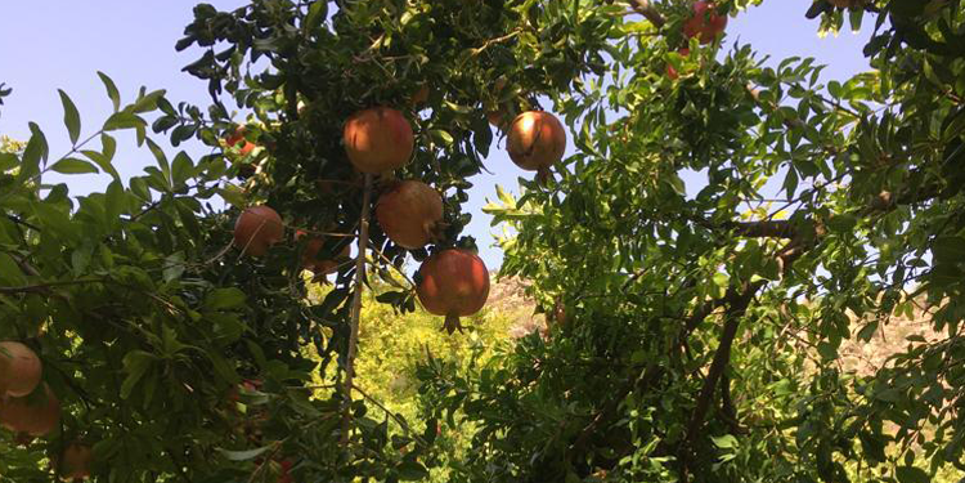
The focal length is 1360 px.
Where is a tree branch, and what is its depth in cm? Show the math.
Pixel: (355, 308)
Edges: (342, 442), (368, 174)
Size in the image = sqrt((368 - 342)^2 + (442 - 174)^2) = 269 px
Real size: about 31.2 cm
Depth = focal length * real size / size in the image = 1360 * 31.2 / 269 = 157.7 cm
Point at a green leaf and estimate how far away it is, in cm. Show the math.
Pixel: (32, 156)
Edges: (23, 180), (39, 130)
Size in the image = sqrt((39 - 23)^2 + (180 - 130)^2) = 52 px
Real size: about 5.8 cm
Depth = focal length * real size / size in the image = 1360 * 5.8 / 52 = 151.7 cm
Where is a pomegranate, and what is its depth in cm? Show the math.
Pixel: (453, 285)
Edges: (448, 331), (457, 249)
Size in the image = sqrt((457 - 448)^2 + (331 - 249)^2) = 82 px
Real size: about 10.2 cm
Depth = focal length * real size / size in the image = 1360 * 10.2 / 82 = 169.2 cm
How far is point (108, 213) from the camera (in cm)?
148.9
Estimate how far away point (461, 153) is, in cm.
180.7
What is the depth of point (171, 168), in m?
1.627
